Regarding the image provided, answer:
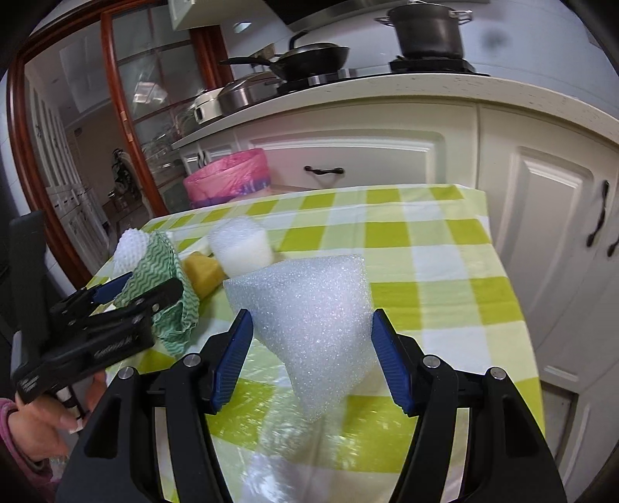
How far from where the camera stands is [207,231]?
418mm

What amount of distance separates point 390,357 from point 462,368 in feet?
0.347

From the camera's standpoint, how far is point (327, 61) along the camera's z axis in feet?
1.960

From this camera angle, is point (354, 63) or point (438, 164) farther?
point (354, 63)

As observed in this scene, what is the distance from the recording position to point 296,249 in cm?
30.4

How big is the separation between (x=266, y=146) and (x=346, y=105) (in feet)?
1.071

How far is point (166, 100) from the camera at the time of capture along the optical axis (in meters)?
1.135

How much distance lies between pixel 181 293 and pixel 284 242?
0.171 meters

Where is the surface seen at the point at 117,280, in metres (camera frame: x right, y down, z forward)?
(-0.197, 0.025, 0.183)

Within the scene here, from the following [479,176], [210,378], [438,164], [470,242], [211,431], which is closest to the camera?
[210,378]

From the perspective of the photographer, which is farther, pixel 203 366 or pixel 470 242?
pixel 470 242

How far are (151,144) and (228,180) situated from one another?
47.76 inches

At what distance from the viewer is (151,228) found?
54.6 cm

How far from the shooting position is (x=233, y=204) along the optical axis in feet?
1.633

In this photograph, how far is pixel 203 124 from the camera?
116.6 centimetres

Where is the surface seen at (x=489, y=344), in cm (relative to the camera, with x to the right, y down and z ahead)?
(14.2, 7.0, 14.2)

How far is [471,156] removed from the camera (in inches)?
12.33
